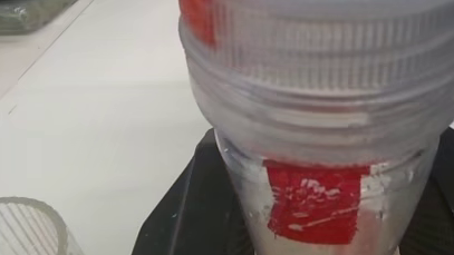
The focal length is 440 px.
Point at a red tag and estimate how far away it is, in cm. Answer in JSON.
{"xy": [317, 198], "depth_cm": 5.5}
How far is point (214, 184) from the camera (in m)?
0.06
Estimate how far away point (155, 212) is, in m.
0.06
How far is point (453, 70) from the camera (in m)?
0.05
